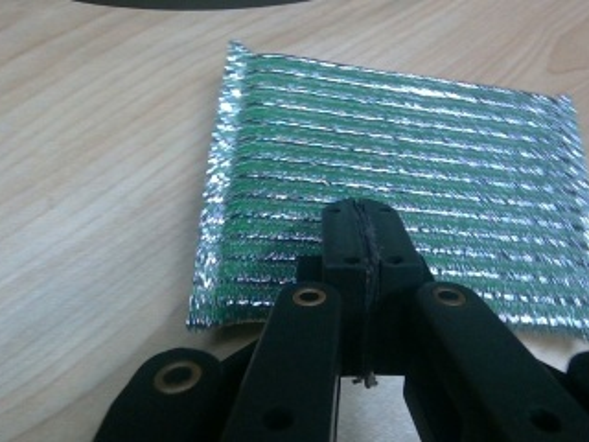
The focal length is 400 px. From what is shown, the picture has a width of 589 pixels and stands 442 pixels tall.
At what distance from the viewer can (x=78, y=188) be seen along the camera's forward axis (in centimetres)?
12.8

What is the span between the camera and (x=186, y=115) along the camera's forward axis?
14.2 cm

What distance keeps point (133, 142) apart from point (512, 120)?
14.0 cm

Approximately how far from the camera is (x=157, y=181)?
0.131 meters

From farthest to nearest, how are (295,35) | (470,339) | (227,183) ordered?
(295,35) → (227,183) → (470,339)

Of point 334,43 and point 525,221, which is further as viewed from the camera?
point 334,43

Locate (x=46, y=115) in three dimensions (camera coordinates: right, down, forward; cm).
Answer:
(-8.2, -3.5, 13.6)

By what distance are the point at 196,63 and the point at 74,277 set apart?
86mm

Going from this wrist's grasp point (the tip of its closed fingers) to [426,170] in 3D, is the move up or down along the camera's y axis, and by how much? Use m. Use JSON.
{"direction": "up", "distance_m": 0.026}

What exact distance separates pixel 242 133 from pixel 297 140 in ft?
0.062

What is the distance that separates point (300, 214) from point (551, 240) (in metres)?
0.089

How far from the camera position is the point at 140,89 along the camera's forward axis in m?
0.144

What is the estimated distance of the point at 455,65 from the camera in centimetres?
16.4

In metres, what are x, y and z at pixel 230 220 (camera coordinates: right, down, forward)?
(-0.019, 0.000, 0.126)

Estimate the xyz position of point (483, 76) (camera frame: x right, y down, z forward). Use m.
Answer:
(0.080, -0.061, 0.163)

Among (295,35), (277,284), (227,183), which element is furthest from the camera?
(295,35)

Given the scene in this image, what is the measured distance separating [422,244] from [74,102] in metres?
0.125

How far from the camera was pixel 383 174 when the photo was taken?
0.454 ft

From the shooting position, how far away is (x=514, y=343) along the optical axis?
5.9 cm

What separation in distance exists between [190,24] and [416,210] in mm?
112

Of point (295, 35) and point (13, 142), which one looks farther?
point (295, 35)

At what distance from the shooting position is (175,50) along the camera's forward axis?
0.498 ft

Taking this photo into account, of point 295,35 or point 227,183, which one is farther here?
point 295,35

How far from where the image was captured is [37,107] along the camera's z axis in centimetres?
13.7

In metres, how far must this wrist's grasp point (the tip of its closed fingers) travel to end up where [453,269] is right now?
0.036

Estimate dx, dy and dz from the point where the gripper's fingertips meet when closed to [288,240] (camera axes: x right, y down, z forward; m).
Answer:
(-0.018, -0.002, 0.001)

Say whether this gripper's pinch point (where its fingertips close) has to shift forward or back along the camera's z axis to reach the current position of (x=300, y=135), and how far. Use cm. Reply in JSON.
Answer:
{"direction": "forward", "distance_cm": 2.7}
